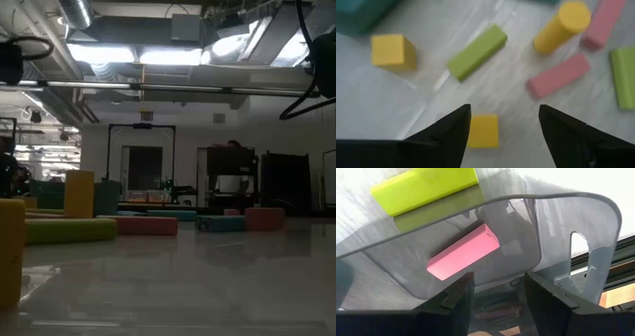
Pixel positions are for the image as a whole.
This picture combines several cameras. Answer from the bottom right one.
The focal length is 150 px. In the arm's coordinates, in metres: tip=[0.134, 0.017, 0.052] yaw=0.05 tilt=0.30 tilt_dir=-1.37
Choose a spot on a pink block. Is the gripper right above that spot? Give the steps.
Pink block: at (463, 252)
Where the gripper would land: (494, 241)
Error right in the image ≈ -0.032 m
Error up in the image ≈ -0.012 m
Image right, in the arm's axes = (cos(yaw), sin(yaw)) = (cos(0.05), sin(0.05)) = (0.999, 0.050)
Image up, in the arm's axes = (-sin(yaw), cos(yaw)) = (-0.050, 0.999)
Move = error right × image right + error up × image up = -0.032 × (0.999, 0.050) + (-0.012) × (-0.050, 0.999) = (-0.031, -0.014) m
Goal = tip + move = (0.134, 0.017) + (-0.031, -0.014) = (0.103, 0.003) m
Length of the move = √((-0.031)² + (-0.014)²) = 0.034 m
Lined up (within 0.02 m)? 0.034 ≥ 0.02, so no
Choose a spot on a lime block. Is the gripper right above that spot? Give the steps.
Lime block: at (422, 187)
Where the gripper would land: (494, 241)
Error right in the image ≈ -0.055 m
Error up in the image ≈ 0.052 m
Image right, in the arm's axes = (cos(yaw), sin(yaw)) = (cos(0.05), sin(0.05)) = (0.999, 0.050)
Image up, in the arm's axes = (-sin(yaw), cos(yaw)) = (-0.050, 0.999)
Move = error right × image right + error up × image up = -0.055 × (0.999, 0.050) + 0.052 × (-0.050, 0.999) = (-0.058, 0.049) m
Goal = tip + move = (0.134, 0.017) + (-0.058, 0.049) = (0.076, 0.066) m
Length of the move = √((-0.058)² + 0.049²) = 0.076 m
Lined up (within 0.02 m)? 0.076 ≥ 0.02, so no
